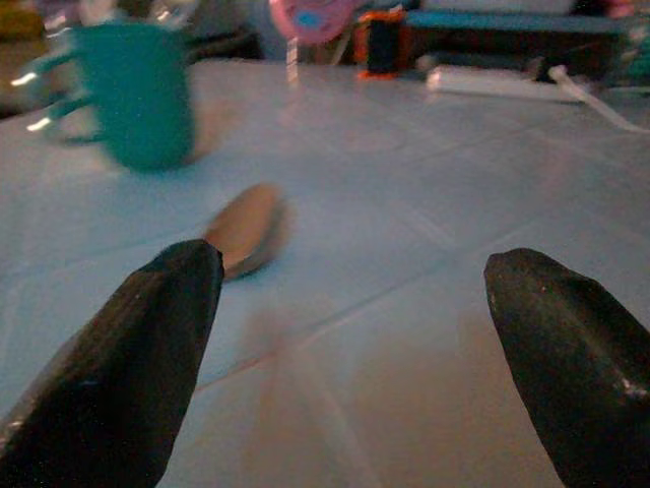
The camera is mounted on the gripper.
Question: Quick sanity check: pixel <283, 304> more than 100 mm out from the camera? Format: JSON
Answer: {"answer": true}

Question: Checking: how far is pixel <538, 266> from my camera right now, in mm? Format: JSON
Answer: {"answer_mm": 82}

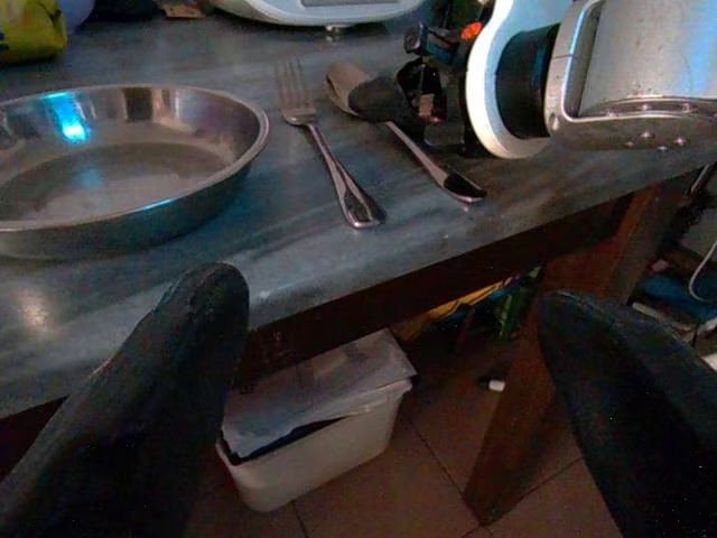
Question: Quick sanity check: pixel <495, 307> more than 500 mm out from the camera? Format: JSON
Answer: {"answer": true}

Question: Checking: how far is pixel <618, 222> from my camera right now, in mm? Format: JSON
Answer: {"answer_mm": 300}

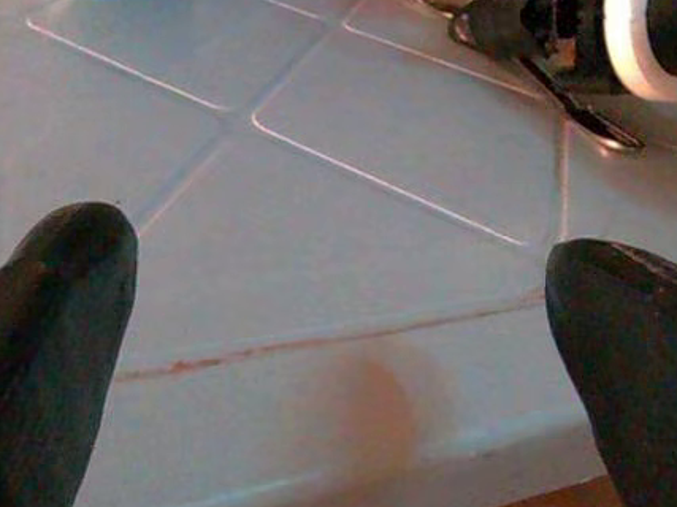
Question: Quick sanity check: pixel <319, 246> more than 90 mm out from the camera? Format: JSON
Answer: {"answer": true}

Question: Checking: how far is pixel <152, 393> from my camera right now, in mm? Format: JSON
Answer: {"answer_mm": 127}

